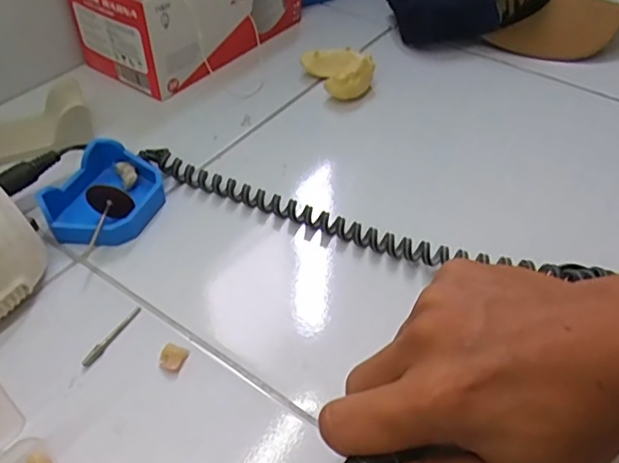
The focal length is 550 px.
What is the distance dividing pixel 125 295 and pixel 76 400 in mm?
69

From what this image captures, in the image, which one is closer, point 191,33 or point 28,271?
point 28,271

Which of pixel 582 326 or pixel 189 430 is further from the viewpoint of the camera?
pixel 189 430

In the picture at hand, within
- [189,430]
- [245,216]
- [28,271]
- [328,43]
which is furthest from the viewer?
[328,43]

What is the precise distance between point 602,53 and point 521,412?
1.538 feet

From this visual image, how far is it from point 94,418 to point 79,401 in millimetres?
14

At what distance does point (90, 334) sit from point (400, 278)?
0.609ft

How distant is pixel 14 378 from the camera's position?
28.4 centimetres

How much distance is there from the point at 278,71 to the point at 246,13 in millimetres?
58

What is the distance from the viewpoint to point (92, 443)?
0.262 metres

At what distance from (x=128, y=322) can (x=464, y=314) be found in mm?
188

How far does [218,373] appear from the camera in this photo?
291 millimetres

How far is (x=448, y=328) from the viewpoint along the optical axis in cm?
22.2

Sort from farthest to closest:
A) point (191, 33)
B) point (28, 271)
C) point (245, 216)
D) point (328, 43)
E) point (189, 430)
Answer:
1. point (328, 43)
2. point (191, 33)
3. point (245, 216)
4. point (28, 271)
5. point (189, 430)

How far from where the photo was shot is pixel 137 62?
45.2 cm

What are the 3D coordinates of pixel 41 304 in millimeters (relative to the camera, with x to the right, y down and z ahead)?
(-156, 43, 319)

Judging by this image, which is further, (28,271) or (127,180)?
(127,180)

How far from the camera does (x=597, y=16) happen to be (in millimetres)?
580

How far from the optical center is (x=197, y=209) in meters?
0.383

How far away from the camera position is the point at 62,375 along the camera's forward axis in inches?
11.31

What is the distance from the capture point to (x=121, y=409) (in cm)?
27.5

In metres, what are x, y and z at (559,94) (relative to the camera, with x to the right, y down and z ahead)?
(0.230, -0.127, 0.503)

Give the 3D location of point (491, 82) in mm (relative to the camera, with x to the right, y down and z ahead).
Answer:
(178, -146, 532)
